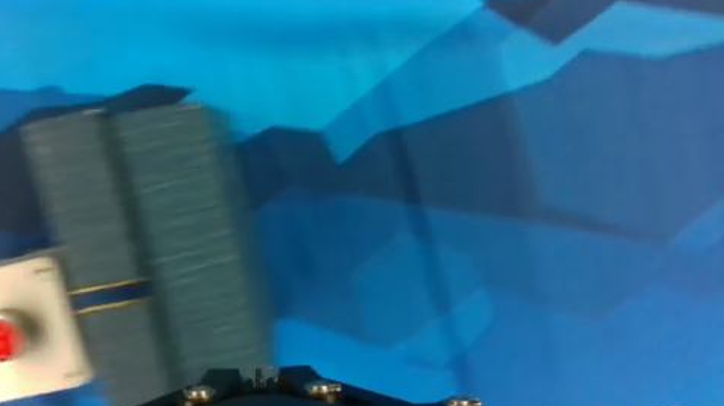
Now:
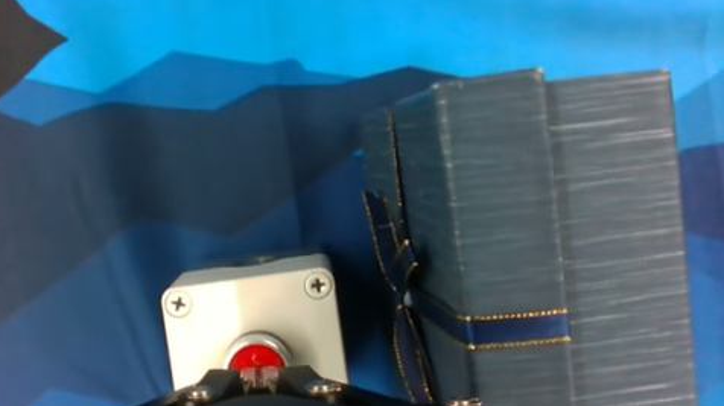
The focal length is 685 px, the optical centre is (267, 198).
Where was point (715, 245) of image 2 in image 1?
[412, 208]
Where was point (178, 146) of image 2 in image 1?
out of view
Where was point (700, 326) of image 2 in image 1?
[407, 275]
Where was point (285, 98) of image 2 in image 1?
[51, 117]
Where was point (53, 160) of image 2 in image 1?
out of view
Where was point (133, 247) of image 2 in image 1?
out of view
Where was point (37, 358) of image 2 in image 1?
out of view
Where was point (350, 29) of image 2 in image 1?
[95, 56]
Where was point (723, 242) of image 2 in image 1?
[418, 205]
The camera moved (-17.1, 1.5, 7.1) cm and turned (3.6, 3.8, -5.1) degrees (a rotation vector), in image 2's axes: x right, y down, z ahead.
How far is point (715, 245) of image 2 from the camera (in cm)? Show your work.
Same point in image 1: (412, 208)
Lens distortion: small
With the camera's turn undone = (412, 208) rotated by (-3.6, -3.8, 5.1) degrees = (362, 261)
Disparity in x = 362 − 715 = -353 px
Pixels from centre = 362 − 267 = 95 px
Depth = (focal length × move right − pixels from centre × move ahead) / disparity = (685 × (-17.1) − 95 × 7.1) / (-353) = (-11713.5 − 674.5) / (-353) = -12388 / (-353) = 35.1 cm
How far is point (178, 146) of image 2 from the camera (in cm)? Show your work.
Same point in image 1: out of view, so can't triangulate
Depth ≈ 36.2 cm
